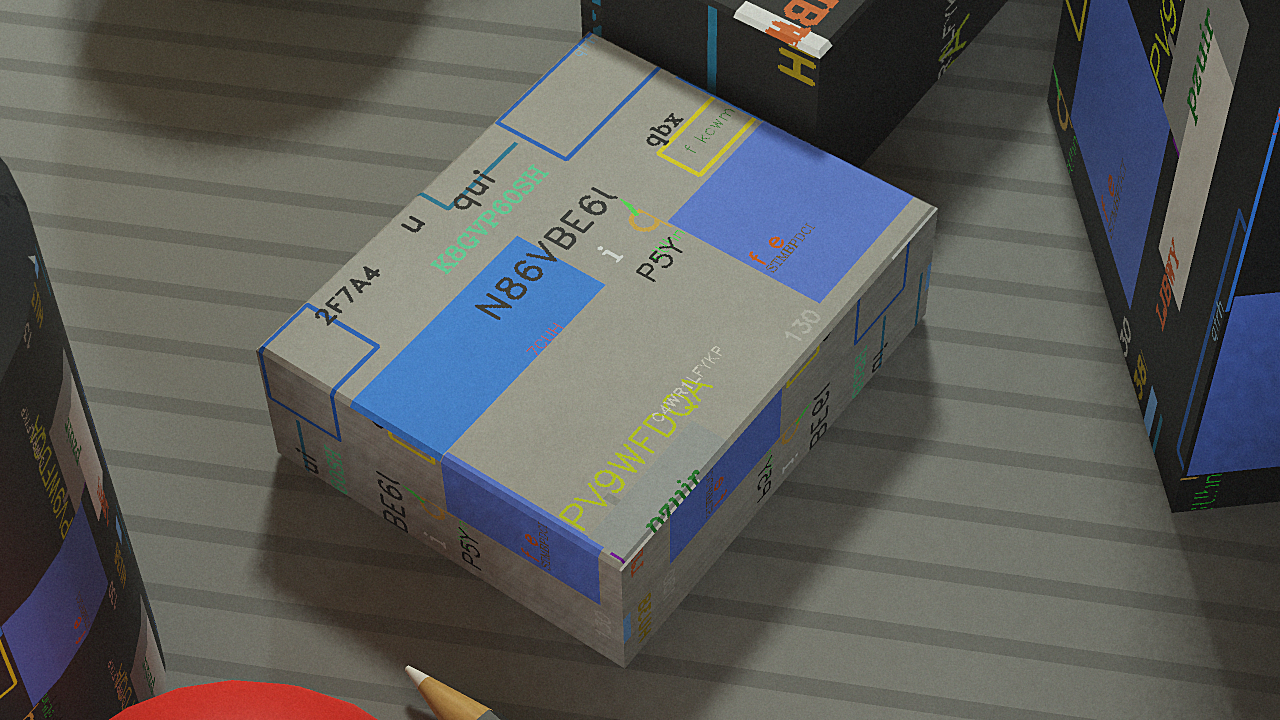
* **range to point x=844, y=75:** 41.0cm
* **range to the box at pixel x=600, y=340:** 37.9cm
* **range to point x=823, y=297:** 38.4cm
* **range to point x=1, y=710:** 31.3cm
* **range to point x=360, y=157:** 44.1cm
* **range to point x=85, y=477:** 31.8cm
